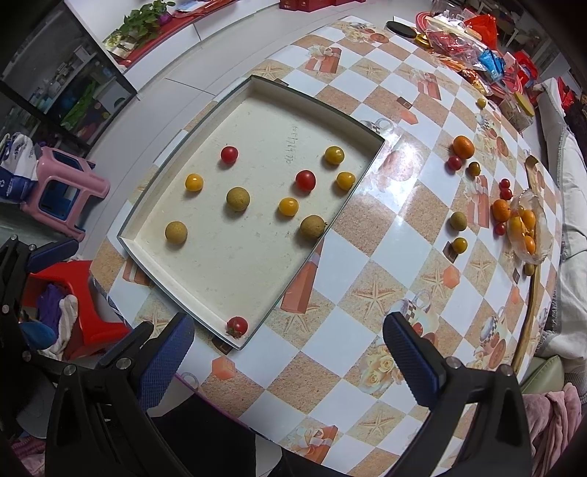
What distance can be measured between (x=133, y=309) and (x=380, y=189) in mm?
365

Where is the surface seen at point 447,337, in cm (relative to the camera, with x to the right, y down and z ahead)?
(21.3, 11.6, 23.1)

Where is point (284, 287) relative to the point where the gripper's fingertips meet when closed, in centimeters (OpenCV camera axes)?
(-0.5, 0.4, 11.9)

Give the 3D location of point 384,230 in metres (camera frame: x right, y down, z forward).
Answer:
(0.116, -0.025, 0.254)

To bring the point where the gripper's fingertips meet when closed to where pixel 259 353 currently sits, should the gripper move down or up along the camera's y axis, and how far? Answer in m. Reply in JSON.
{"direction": "down", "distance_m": 0.084}

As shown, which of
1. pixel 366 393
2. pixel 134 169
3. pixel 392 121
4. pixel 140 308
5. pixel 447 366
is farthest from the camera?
pixel 134 169

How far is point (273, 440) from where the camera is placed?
222mm

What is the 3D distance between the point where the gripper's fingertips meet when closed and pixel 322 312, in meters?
0.127

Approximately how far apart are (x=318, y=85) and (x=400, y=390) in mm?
459

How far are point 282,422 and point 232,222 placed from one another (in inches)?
10.23

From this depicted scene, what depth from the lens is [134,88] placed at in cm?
87.4

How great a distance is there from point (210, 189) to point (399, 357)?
26.2 centimetres

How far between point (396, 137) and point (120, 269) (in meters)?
0.440

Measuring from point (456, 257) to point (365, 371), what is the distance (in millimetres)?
192

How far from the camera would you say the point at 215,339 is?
0.244 m

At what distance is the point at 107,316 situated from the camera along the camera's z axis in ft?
2.711

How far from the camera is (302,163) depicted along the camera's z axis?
0.263m

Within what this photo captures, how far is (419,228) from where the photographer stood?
25.2 cm

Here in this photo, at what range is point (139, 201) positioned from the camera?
234mm

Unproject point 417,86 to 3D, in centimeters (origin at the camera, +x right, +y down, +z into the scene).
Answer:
(24.0, -30.5, 28.2)

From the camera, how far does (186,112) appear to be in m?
0.938

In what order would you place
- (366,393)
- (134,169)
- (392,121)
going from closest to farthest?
(366,393) < (392,121) < (134,169)

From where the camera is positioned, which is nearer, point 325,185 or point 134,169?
point 325,185

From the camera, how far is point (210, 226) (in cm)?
25.8

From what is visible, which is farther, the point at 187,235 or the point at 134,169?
the point at 134,169

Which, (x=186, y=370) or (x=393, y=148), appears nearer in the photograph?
(x=186, y=370)

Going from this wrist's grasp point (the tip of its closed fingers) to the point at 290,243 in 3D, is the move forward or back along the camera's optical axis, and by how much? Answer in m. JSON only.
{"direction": "forward", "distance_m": 0.124}
